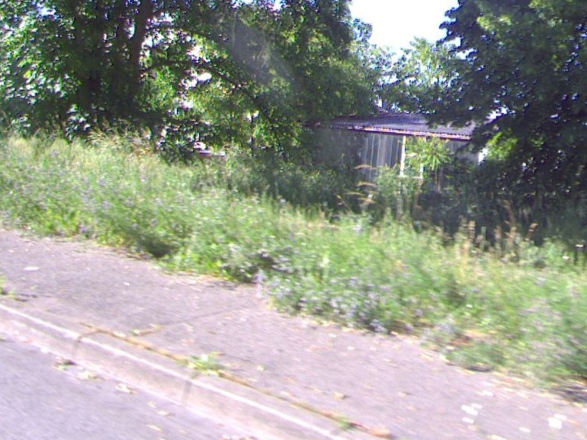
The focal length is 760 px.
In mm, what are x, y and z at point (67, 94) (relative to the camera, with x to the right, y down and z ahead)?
(-4590, -2551, 16648)

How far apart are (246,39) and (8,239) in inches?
378

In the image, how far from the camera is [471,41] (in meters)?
14.6

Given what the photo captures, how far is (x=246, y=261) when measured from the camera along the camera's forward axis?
21.8 ft

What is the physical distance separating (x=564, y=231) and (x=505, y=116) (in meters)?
4.26

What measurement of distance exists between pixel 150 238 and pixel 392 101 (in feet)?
132

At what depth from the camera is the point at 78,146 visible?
16427 millimetres

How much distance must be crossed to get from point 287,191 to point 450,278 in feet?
20.8

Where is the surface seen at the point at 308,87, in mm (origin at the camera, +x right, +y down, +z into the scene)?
(378, -2872, 17088)

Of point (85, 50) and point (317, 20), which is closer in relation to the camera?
point (85, 50)

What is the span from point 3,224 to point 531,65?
7679 millimetres

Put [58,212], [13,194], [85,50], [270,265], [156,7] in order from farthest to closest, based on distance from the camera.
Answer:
1. [156,7]
2. [85,50]
3. [13,194]
4. [58,212]
5. [270,265]

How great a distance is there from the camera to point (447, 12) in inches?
627

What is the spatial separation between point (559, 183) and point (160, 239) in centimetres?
819

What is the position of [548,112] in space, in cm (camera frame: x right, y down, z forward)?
(486, -195, 1384)

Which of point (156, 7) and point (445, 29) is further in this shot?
point (156, 7)

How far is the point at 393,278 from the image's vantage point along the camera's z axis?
658cm

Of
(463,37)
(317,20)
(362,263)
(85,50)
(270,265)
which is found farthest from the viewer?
(317,20)

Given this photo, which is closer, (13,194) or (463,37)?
(13,194)

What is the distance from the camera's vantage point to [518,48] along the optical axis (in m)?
12.2

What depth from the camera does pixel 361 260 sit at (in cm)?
689

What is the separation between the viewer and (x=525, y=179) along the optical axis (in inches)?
574

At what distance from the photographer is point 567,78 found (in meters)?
12.2
